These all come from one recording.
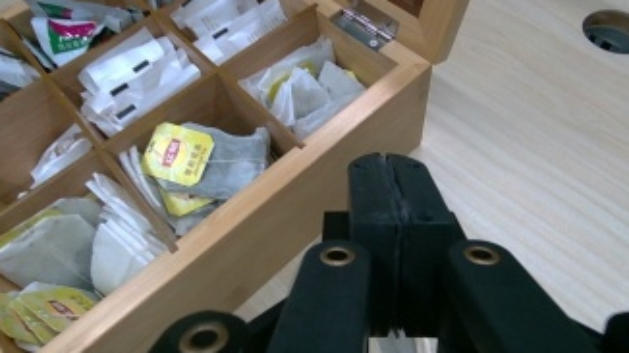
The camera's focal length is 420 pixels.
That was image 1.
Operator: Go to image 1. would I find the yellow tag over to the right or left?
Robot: left
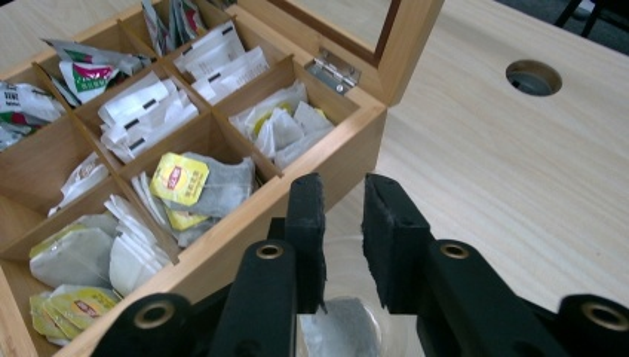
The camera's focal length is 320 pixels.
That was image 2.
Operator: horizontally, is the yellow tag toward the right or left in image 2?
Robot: left
